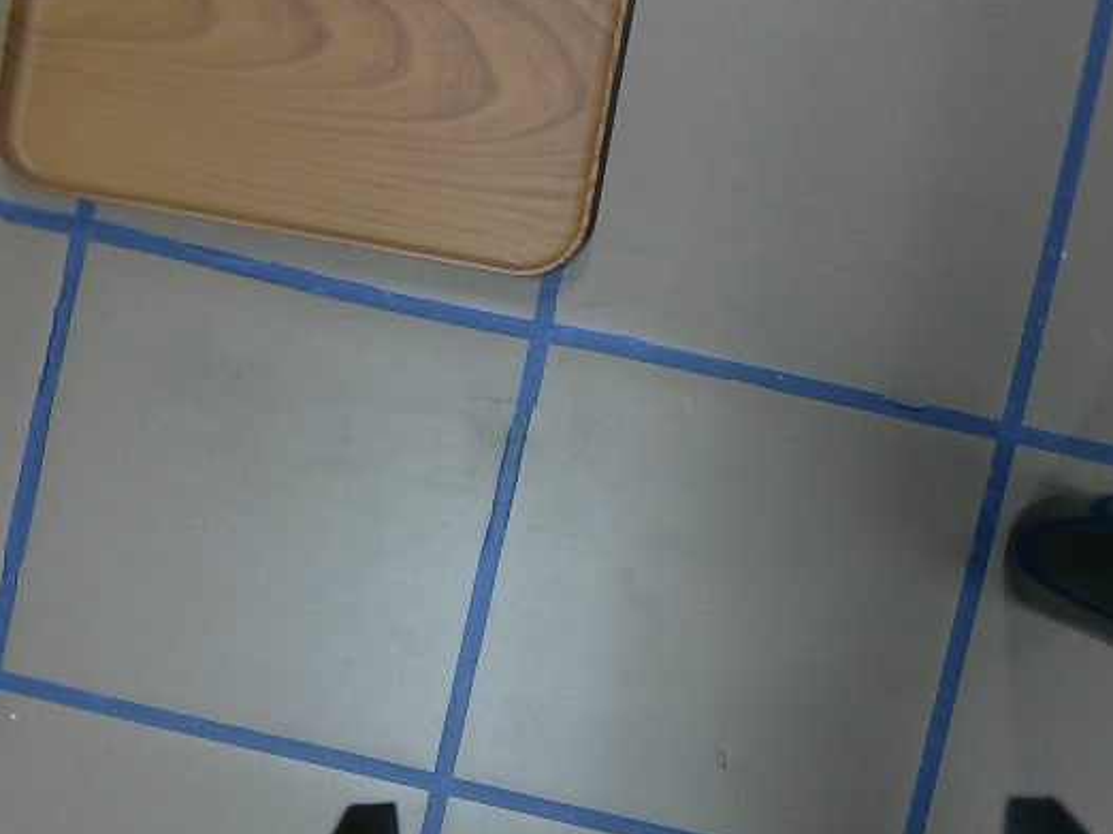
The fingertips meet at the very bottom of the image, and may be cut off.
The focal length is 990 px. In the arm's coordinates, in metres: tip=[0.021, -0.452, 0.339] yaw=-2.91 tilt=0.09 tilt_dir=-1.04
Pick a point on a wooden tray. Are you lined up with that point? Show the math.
Wooden tray: pixel (391, 101)
Going straight down, the gripper lands at: (661, 569)
Error right in the picture ≈ -0.136 m
Error up in the picture ≈ 0.239 m
Picture right, in the arm's axes = (cos(yaw), sin(yaw)) = (cos(-2.91), sin(-2.91)) = (-0.973, -0.230)
Picture up, in the arm's axes = (-sin(yaw), cos(yaw)) = (0.230, -0.973)
Move = error right × picture right + error up × picture up = -0.136 × (-0.973, -0.230) + 0.239 × (0.230, -0.973) = (0.187, -0.201) m
New position = tip + move = (0.021, -0.452) + (0.187, -0.201) = (0.208, -0.653) m
Distance to move = √(0.187² + (-0.201)²) = 0.275 m
Lined up (within 0.02 m)? 0.275 ≥ 0.02, so no
